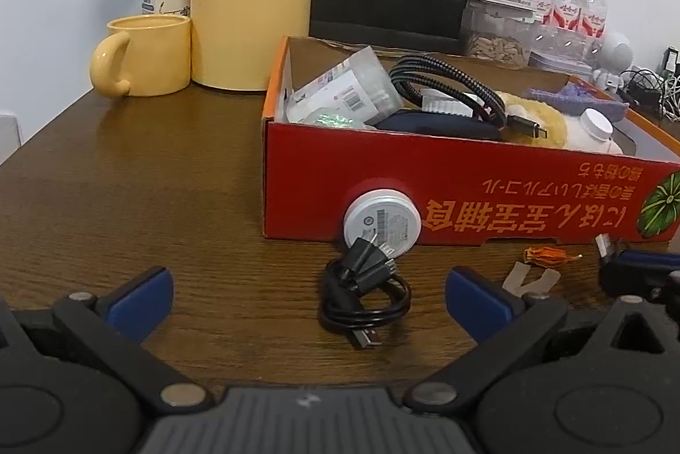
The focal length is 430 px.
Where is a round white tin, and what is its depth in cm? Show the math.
Position in the image: (383, 220)
Edges: (376, 244), (391, 189)
Apparent size = √((391 − 376)² + (244 − 189)²) = 57 px
Physical size ≈ 3.0 cm
Distance from the camera = focal length × physical size / apparent size = 430 × 3.0 / 57 = 22.6 cm
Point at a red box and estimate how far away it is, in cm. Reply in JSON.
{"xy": [479, 200], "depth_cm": 22.3}
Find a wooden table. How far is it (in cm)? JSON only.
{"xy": [83, 194], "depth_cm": 26.0}
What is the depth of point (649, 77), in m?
0.626
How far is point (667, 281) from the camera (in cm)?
14.9
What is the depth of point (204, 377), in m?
0.153
